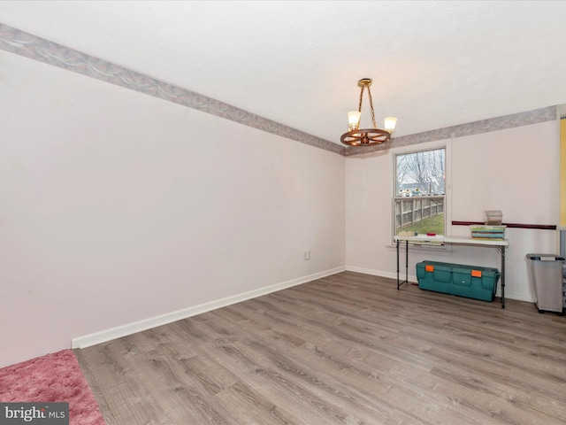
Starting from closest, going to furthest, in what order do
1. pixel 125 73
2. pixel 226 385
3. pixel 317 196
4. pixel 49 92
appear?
pixel 226 385, pixel 49 92, pixel 125 73, pixel 317 196

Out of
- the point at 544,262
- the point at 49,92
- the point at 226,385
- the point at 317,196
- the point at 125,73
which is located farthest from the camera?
the point at 317,196

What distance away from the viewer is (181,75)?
2.87 m

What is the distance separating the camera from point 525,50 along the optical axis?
2.37 meters

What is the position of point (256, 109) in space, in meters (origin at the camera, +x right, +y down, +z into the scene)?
(-0.36, -1.41, 3.72)

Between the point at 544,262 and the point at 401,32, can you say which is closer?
the point at 401,32

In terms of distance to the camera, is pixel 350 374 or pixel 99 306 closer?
pixel 350 374

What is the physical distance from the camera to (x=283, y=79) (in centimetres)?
290

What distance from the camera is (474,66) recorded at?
264 centimetres

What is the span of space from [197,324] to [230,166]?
1961 mm

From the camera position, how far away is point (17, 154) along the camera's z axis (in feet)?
7.14

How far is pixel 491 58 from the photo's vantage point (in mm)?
2502

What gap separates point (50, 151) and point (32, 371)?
5.72 ft

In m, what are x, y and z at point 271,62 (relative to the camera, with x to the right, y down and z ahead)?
(-0.11, -1.43, 2.59)

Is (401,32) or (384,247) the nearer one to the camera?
(401,32)

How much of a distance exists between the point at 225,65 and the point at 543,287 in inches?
175

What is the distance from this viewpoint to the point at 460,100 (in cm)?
340

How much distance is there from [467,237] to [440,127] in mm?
1799

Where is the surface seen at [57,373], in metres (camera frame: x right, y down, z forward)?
(-1.69, 1.21, 2.04)

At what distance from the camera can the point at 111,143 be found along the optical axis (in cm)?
264

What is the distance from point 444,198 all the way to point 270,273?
122 inches

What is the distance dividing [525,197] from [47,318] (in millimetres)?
5654

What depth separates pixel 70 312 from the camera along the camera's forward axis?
7.93 ft
